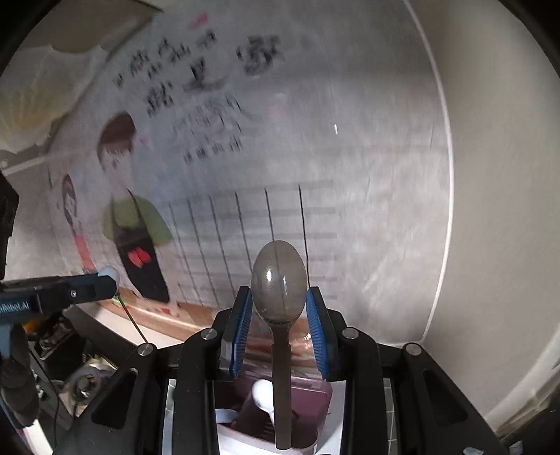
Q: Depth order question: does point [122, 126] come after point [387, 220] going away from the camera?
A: yes
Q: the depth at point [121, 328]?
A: about 46.5 centimetres
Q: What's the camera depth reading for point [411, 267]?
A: about 23.6 centimetres
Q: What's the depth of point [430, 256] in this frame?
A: about 22.2 centimetres
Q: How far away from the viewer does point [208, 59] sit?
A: about 20.3 centimetres
